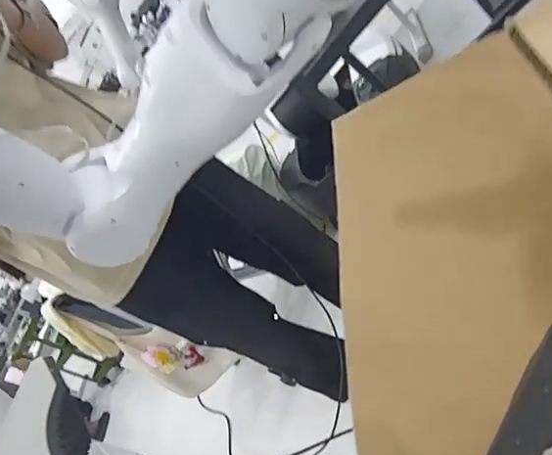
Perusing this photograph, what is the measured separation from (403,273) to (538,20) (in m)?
0.172

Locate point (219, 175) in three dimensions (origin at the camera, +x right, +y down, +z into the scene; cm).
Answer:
(-11.4, -8.6, 97.1)

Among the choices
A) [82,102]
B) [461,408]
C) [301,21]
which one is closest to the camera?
[461,408]

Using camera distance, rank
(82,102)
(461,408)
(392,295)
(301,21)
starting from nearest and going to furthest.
(461,408)
(392,295)
(301,21)
(82,102)

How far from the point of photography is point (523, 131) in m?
0.215

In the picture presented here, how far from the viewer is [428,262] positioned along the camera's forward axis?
192 mm

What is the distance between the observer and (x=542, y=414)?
0.071m

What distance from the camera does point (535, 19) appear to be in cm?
26.2

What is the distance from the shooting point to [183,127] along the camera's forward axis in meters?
0.483

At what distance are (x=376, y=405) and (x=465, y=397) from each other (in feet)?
0.106

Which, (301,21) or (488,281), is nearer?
(488,281)

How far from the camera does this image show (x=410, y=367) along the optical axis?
164mm

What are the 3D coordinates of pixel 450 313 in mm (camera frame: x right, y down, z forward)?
(64, 34, 170)

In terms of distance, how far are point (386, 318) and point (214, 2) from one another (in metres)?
0.336

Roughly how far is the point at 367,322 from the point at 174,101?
0.344 meters

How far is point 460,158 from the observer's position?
226 mm

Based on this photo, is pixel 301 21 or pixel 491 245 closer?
pixel 491 245

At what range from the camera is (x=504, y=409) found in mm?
136

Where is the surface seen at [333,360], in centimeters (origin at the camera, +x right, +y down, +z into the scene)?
(13.0, 33.3, 109.1)

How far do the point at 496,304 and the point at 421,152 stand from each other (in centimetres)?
10.6

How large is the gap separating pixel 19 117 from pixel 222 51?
1.453 ft

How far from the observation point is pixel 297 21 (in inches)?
16.18
